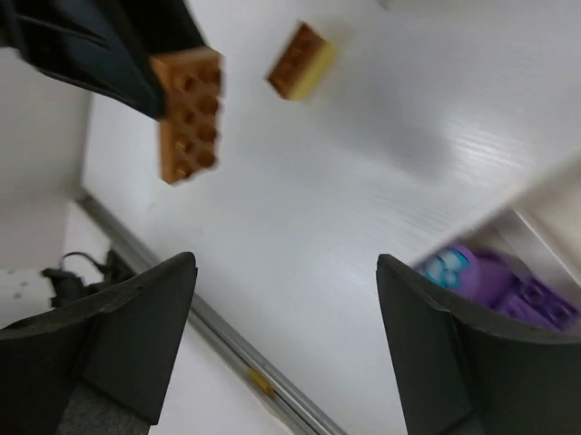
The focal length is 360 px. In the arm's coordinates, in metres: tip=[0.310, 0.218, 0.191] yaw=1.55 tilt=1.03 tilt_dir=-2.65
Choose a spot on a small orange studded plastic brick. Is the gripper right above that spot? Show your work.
Small orange studded plastic brick: pixel (191, 72)
Spot straight below the gripper: (431, 236)
Gap right in the image ≈ -0.036 m
Gap up in the image ≈ 0.080 m
Image right, in the arm's axes = (cos(yaw), sin(yaw)) = (cos(1.55), sin(1.55)) = (0.021, 1.000)
Image up, in the arm's axes = (-sin(yaw), cos(yaw)) = (-1.000, 0.021)
Move = gap right · image right + gap up · image up = -0.036 · (0.021, 1.000) + 0.080 · (-1.000, 0.021) = (-0.081, -0.034) m
Goal = tip + move = (0.310, 0.218) + (-0.081, -0.034) = (0.229, 0.184) m
Length of the move = √((-0.081)² + (-0.034)²) = 0.088 m
Lined up (within 0.02 m)? 0.088 ≥ 0.02, so no
